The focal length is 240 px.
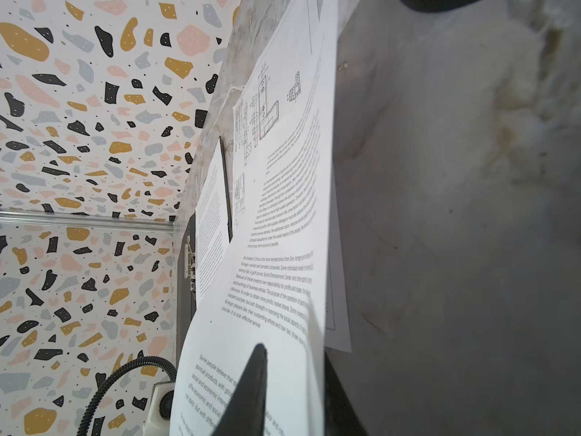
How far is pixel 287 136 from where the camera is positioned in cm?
21.5

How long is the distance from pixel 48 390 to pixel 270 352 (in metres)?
0.940

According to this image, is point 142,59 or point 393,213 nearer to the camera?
point 393,213

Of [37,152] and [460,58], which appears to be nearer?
[460,58]

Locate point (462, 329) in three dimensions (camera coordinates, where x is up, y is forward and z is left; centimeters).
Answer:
(-4.0, 9.4, -6.5)

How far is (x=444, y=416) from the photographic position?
0.316 ft

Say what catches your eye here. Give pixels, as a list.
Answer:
- text sheet (265,245)

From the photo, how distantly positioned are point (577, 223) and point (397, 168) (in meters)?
0.065

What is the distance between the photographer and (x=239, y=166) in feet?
1.103

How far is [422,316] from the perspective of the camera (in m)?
0.107

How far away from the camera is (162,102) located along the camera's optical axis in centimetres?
57.7

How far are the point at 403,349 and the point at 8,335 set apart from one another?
1.040 m

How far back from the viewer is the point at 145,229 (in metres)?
0.965

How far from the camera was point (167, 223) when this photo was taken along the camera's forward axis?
3.260ft

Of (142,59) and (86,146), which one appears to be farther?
(86,146)

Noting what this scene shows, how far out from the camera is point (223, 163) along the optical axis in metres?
0.401

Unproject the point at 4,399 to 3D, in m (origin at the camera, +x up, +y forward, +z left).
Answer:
(-0.437, 0.622, 0.738)

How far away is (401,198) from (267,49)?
0.255 metres
